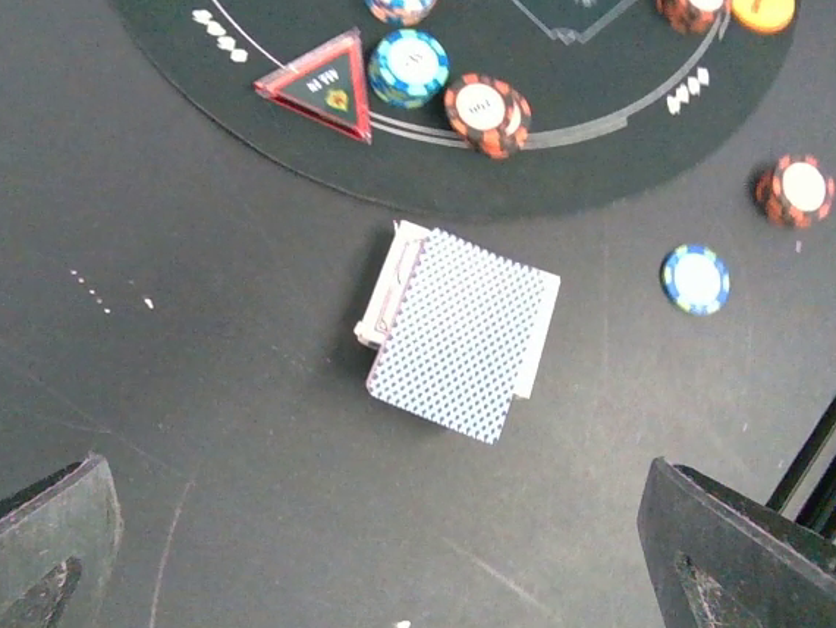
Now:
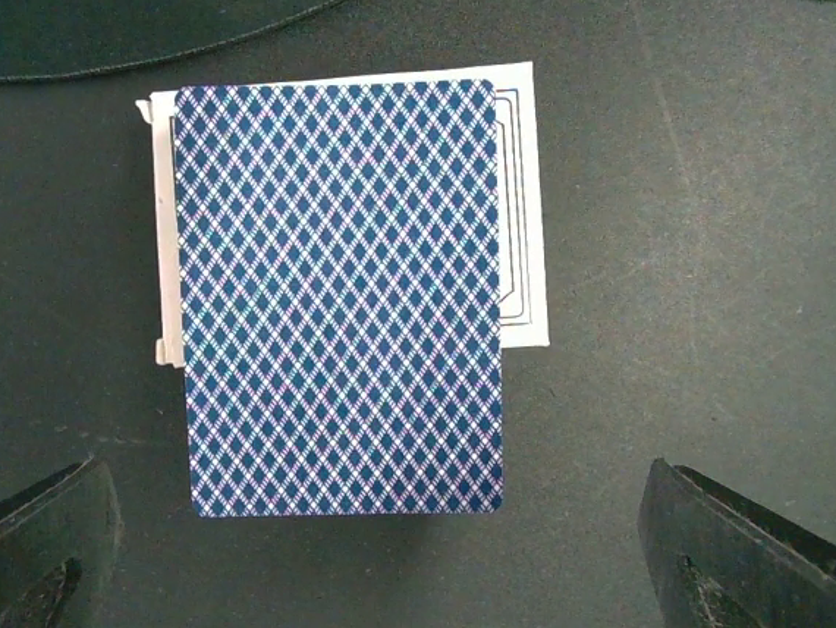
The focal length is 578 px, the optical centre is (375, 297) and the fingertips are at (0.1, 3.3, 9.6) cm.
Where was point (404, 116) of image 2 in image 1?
[511, 275]
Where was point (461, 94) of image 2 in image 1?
[535, 276]
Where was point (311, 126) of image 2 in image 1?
[476, 264]
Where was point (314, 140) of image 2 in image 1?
[475, 270]
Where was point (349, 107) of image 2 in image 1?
[492, 263]
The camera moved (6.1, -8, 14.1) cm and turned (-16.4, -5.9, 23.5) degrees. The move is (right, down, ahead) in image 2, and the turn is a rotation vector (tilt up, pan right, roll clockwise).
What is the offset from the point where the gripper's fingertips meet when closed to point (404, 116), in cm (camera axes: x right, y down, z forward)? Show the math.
In image 1: (511, 275)
Lens distortion: small
With the camera's turn undone = (511, 275) rotated by (16.4, 5.9, -23.5) degrees = (528, 32)
Shift in x = 528 − 404 = 124 px
Pixels from centre = 528 − 375 = 153 px
Depth = (focal length × move right − pixels from centre × move ahead) / shift = (578 × 6.1 − 153 × 14.1) / 124 = (3525.8 − 2157.3) / 124 = 1368.5 / 124 = 11.0 cm
Right of the camera = (x − centre x) × depth / focal length = (404 − 375) × 11.0 / 578 = 0.6 cm
Down from the camera = (y − centre y) × depth / focal length = (116 − 297) × 11.0 / 578 = -3.4 cm
From the fingertips = (right, down, depth) − fingertips = (0.6, -3.4, 11.0) − (0.1, 3.3, 9.6) = (0.5, -6.7, 1.4) cm
Between the fingers? no
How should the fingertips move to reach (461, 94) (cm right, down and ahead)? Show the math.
In image 1: (535, 276)
Lens distortion: small
With the camera's turn undone = (535, 276) rotated by (16.4, 5.9, -23.5) degrees = (554, 21)
Shift in x = 554 − 461 = 93 px
Pixels from centre = 554 − 375 = 179 px
Depth = (focal length × move right − pixels from centre × move ahead) / shift = (578 × 6.1 − 179 × 14.1) / 93 = (3525.8 − 2523.9) / 93 = 1001.9 / 93 = 10.8 cm
Right of the camera = (x − centre x) × depth / focal length = (461 − 375) × 10.8 / 578 = 1.6 cm
Down from the camera = (y − centre y) × depth / focal length = (94 − 297) × 10.8 / 578 = -3.8 cm
From the fingertips = (right, down, depth) − fingertips = (1.6, -3.8, 10.8) − (0.1, 3.3, 9.6) = (1.5, -7.1, 1.2) cm
Between the fingers? no
